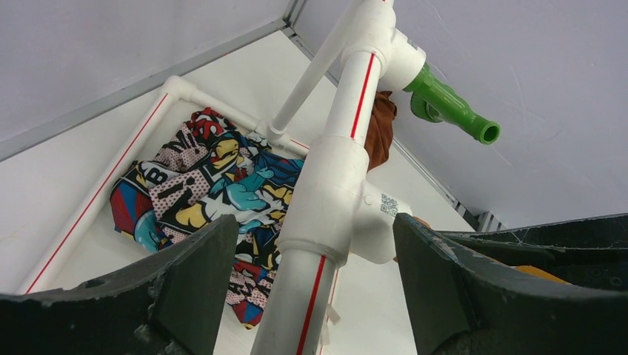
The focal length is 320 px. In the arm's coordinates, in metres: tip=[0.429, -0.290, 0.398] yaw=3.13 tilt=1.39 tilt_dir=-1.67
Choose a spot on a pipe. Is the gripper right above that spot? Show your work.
Pipe: at (289, 332)
Spot straight below the gripper: (314, 218)
Gap right in the image ≈ -0.014 m
Gap up in the image ≈ -0.048 m
Image right, in the arm's axes = (cos(yaw), sin(yaw)) = (cos(3.13), sin(3.13)) = (-1.000, 0.012)
Image up, in the arm's axes = (-sin(yaw), cos(yaw)) = (-0.012, -1.000)
Move = gap right × image right + gap up × image up = -0.014 × (-1.000, 0.012) + (-0.048) × (-0.012, -1.000) = (0.015, 0.048) m
Target = tip + move = (0.429, -0.290) + (0.015, 0.048) = (0.444, -0.242) m
Length of the move = √(0.015² + 0.048²) = 0.050 m
Lined up (within 0.02 m)? 0.050 ≥ 0.02, so no
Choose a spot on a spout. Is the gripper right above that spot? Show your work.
Spout: at (437, 105)
Spot straight below the gripper: (314, 218)
Gap right in the image ≈ 0.122 m
Gap up in the image ≈ 0.125 m
Image right, in the arm's axes = (cos(yaw), sin(yaw)) = (cos(3.13), sin(3.13)) = (-1.000, 0.012)
Image up, in the arm's axes = (-sin(yaw), cos(yaw)) = (-0.012, -1.000)
Move = gap right × image right + gap up × image up = 0.122 × (-1.000, 0.012) + 0.125 × (-0.012, -1.000) = (-0.123, -0.124) m
Target = tip + move = (0.429, -0.290) + (-0.123, -0.124) = (0.306, -0.414) m
Length of the move = √((-0.123)² + (-0.124)²) = 0.175 m
Lined up (within 0.02 m)? 0.175 ≥ 0.02, so no
